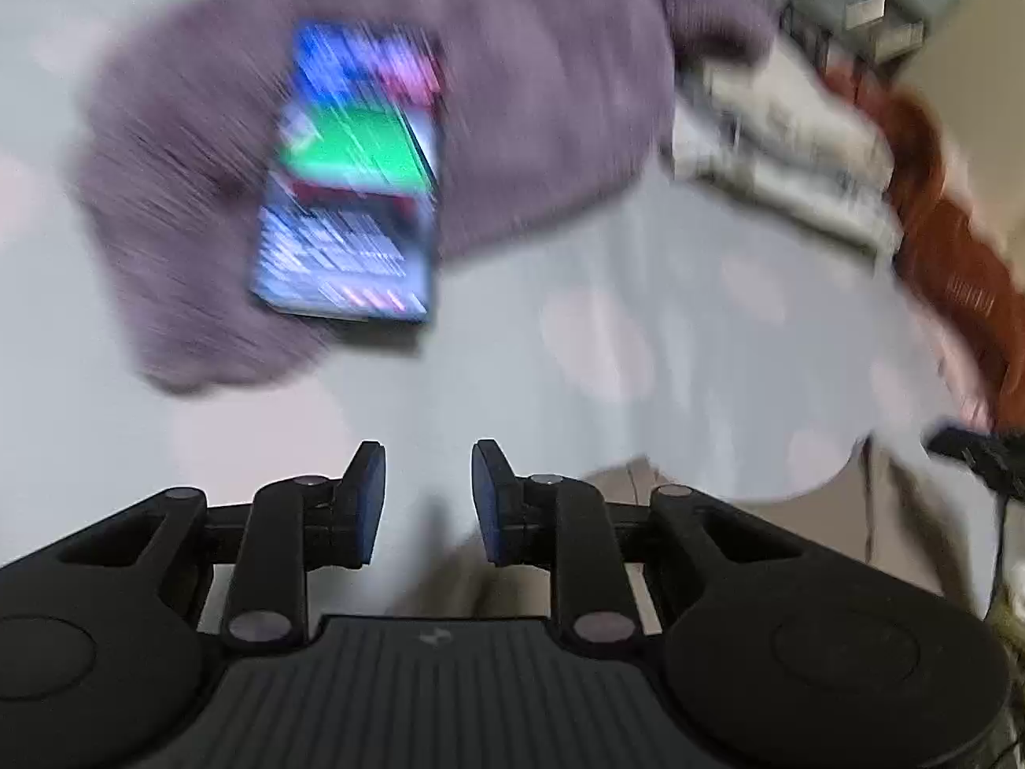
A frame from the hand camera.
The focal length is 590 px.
Prompt: the lit phone, width
Answer in centimetres.
Response: About 8 cm.

Prompt: Which is closer to the camera if you compare the lit phone and the purple fleece?
Response: The closer one is the lit phone.

